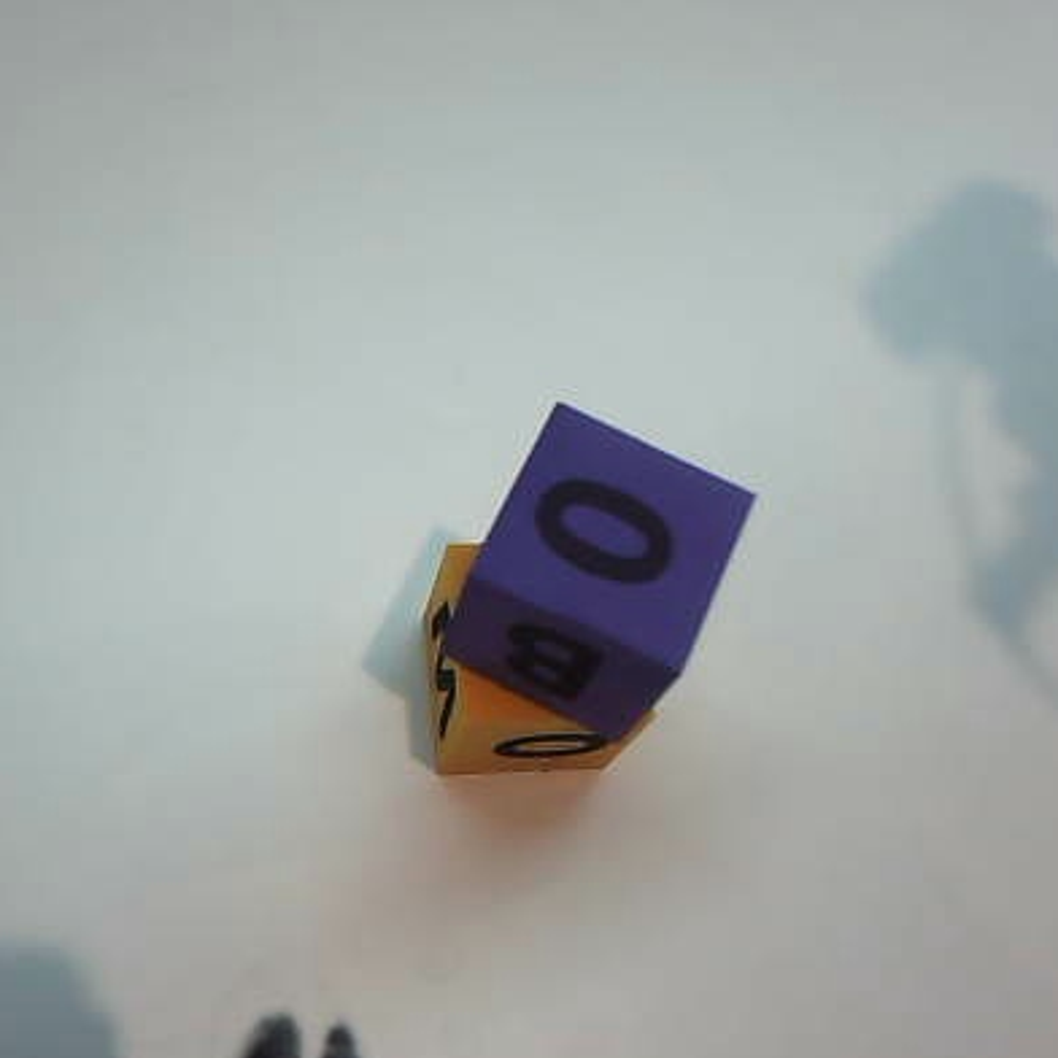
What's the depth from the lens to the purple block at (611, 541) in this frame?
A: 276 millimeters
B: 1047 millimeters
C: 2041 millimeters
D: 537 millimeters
A: 276 millimeters
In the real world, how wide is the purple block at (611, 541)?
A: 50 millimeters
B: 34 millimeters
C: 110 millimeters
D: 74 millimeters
A: 50 millimeters
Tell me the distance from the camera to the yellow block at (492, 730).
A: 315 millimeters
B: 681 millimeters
A: 315 millimeters
